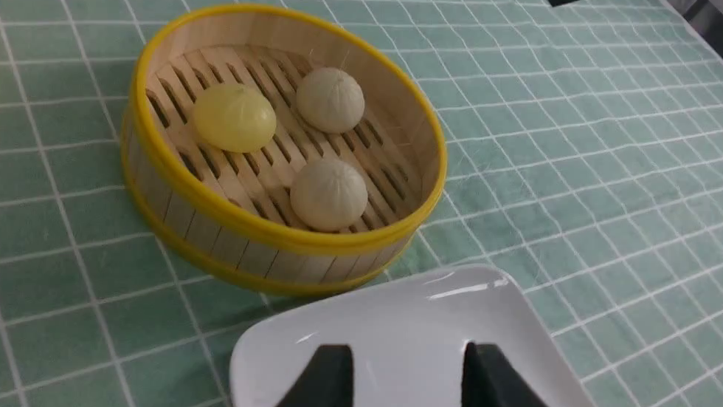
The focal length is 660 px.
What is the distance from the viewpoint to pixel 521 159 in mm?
636

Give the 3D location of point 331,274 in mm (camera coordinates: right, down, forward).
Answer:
(-20, 46, 436)

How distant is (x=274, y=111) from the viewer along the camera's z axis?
0.472 metres

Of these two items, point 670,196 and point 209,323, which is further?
point 670,196

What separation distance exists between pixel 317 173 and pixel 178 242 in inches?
3.85

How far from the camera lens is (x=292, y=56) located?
55.3 cm

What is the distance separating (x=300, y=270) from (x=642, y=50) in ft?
2.193

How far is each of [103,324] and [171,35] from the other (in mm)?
205

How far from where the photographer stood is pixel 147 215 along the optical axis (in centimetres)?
43.0

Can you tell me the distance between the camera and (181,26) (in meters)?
0.478

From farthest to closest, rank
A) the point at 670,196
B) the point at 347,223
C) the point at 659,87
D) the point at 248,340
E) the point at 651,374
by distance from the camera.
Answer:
1. the point at 659,87
2. the point at 670,196
3. the point at 651,374
4. the point at 347,223
5. the point at 248,340

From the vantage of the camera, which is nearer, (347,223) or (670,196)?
(347,223)

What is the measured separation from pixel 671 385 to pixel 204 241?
1.251ft

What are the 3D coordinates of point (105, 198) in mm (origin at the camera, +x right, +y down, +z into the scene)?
(-166, -3, 441)

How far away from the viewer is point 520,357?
0.476 metres

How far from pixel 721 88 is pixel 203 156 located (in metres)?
0.764

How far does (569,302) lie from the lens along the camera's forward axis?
54.0 centimetres

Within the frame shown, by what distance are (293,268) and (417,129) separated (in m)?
0.170

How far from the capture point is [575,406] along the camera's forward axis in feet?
1.511

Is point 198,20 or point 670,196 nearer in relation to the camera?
point 198,20

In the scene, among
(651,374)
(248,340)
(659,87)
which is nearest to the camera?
(248,340)

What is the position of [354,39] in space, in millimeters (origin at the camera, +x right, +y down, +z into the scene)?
(-6, -133, 543)

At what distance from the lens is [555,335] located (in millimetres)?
512
